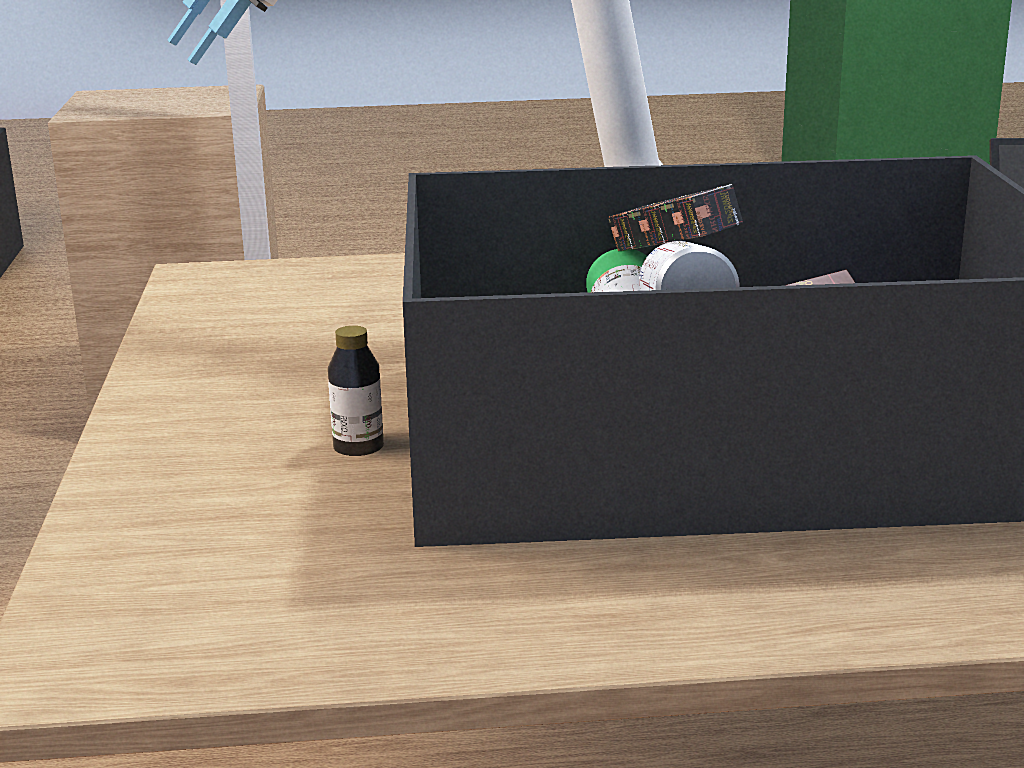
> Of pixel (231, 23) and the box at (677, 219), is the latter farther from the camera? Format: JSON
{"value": false}
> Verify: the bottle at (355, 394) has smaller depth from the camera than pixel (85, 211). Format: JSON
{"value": true}
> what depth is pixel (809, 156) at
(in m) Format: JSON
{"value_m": 4.25}
